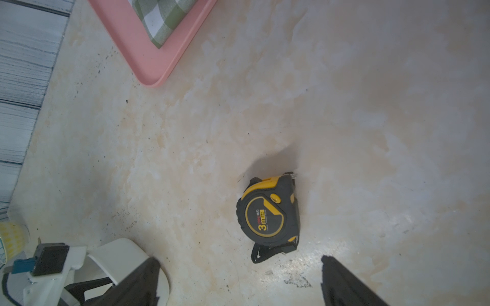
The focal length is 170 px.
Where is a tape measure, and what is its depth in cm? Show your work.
Position in the image: (268, 214)
Opposite edges: (239, 222), (298, 213)
Size in the image = sqrt((298 - 239)^2 + (222 - 213)^2) = 60 px
Real size: about 6.0 cm
Distance = focal length * real size / size in the image = 170 * 6.0 / 60 = 17.0 cm
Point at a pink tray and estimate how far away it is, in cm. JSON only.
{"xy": [152, 63], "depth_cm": 23.4}
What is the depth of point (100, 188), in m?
0.335
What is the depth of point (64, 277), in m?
0.210
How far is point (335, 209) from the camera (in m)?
0.171
